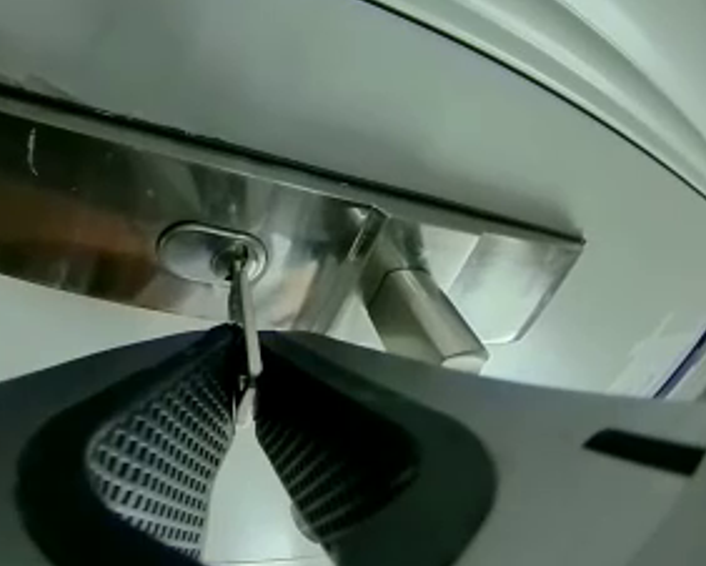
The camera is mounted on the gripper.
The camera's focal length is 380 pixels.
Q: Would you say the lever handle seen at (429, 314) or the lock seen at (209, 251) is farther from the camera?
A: The lever handle is further.
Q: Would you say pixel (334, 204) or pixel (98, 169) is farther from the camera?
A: Pixel (334, 204) is further.
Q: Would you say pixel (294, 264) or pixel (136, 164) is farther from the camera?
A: Pixel (294, 264) is further.
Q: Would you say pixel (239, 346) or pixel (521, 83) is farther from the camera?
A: Pixel (521, 83) is further.
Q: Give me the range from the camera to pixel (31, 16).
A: That's 59 mm.
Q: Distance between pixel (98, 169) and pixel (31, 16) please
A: They're about 50 mm apart.
